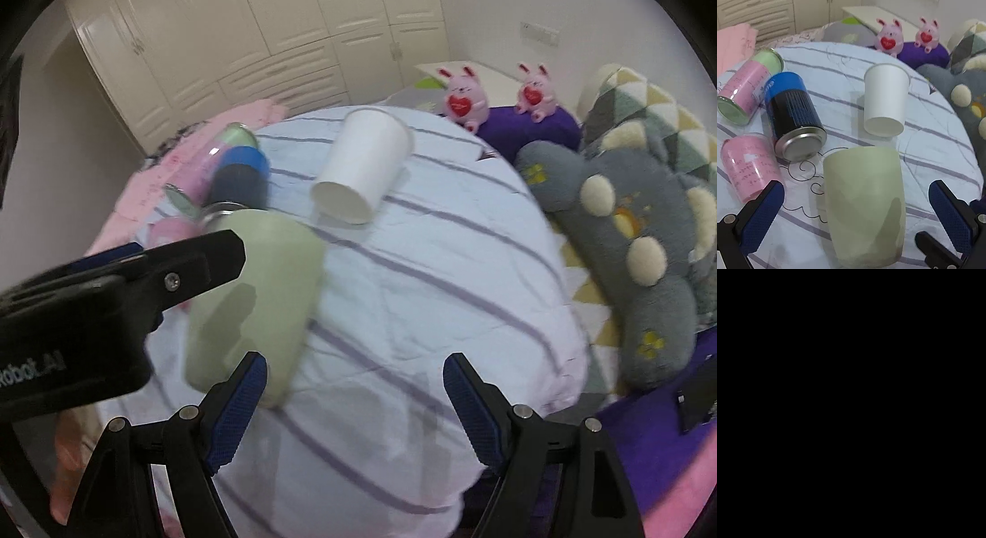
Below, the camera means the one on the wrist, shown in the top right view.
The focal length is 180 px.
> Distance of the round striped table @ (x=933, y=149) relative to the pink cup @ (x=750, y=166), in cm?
23.4 cm.
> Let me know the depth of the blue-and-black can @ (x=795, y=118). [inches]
7.1 in.
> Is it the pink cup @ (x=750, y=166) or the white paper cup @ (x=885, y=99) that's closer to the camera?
The pink cup.
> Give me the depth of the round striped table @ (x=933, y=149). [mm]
236 mm.
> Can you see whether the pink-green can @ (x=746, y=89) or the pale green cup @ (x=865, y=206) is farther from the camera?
The pink-green can.
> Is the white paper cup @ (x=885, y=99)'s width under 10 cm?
Yes.
